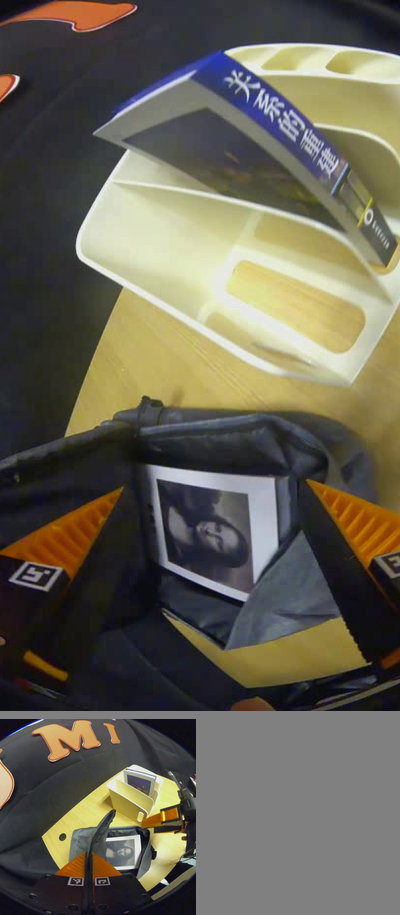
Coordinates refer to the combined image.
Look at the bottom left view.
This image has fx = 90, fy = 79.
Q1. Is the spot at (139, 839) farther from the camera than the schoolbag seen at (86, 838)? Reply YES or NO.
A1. NO

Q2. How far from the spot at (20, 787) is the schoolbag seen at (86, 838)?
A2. Approx. 17.9 inches

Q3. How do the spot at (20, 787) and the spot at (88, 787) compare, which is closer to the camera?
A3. The spot at (20, 787)

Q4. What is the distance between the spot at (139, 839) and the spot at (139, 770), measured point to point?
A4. Approx. 20.1 inches

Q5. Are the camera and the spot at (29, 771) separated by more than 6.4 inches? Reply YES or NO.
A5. YES

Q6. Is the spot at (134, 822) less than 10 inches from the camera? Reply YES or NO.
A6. NO

